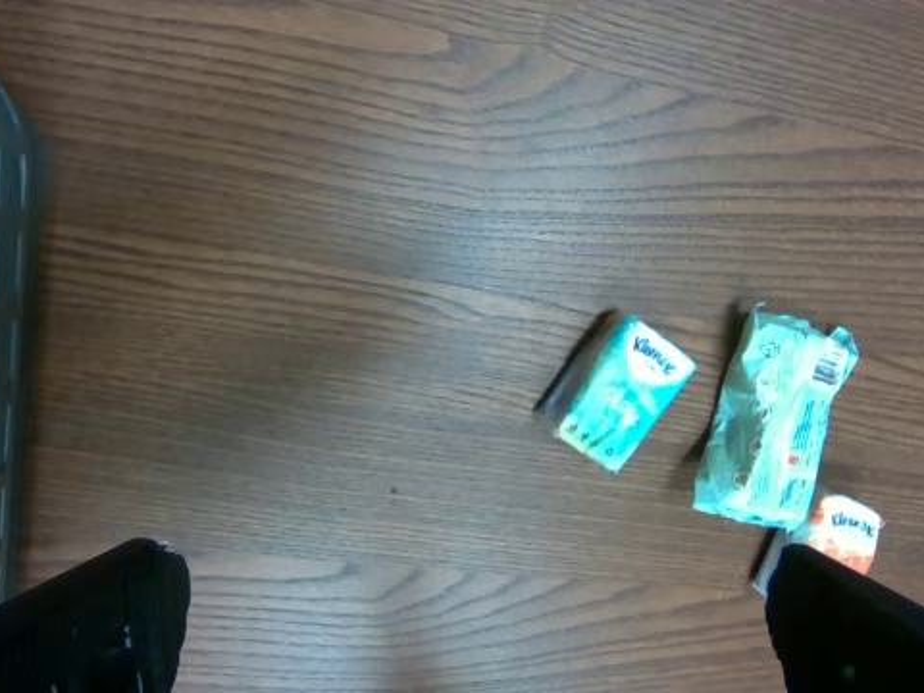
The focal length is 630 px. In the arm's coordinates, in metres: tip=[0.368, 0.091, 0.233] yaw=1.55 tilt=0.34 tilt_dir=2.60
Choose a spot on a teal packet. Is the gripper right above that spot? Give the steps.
Teal packet: pixel (792, 364)
Spot straight below the gripper: (393, 336)
Gap right in the image ≈ 0.216 m
Gap up in the image ≈ -0.016 m
Image right, in the arm's axes = (cos(yaw), sin(yaw)) = (cos(1.55), sin(1.55)) = (0.021, 1.000)
Image up, in the arm's axes = (-sin(yaw), cos(yaw)) = (-1.000, 0.021)
Move = gap right × image right + gap up × image up = 0.216 × (0.021, 1.000) + (-0.016) × (-1.000, 0.021) = (0.021, 0.216) m
New position = tip + move = (0.368, 0.091) + (0.021, 0.216) = (0.389, 0.307) m
Distance to move = √(0.021² + 0.216²) = 0.217 m
Lined up (within 0.02 m)? 0.217 ≥ 0.02, so no
